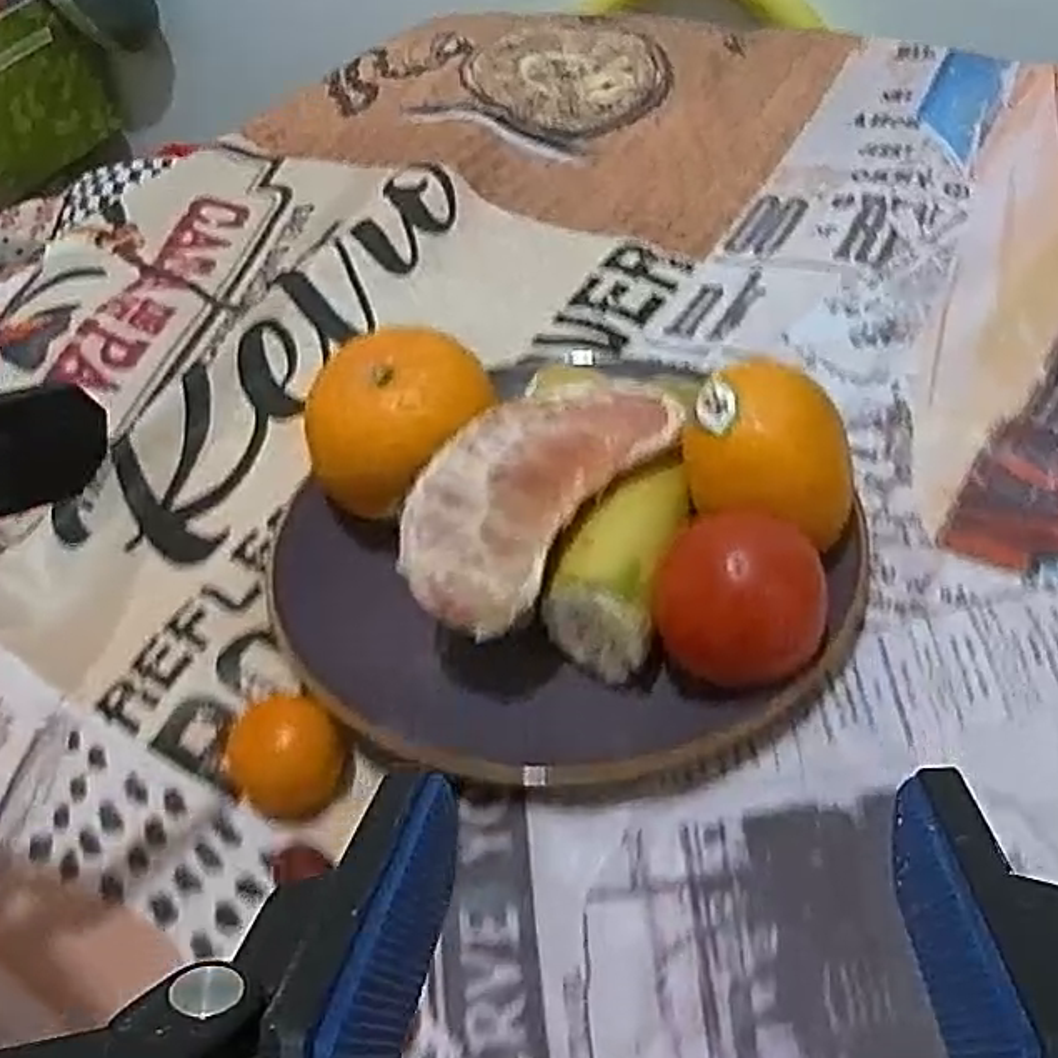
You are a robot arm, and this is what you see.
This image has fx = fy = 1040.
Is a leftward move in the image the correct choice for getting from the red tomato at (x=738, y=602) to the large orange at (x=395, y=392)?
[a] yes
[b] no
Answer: [a] yes
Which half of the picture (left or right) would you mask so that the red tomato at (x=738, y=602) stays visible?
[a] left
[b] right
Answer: [a] left
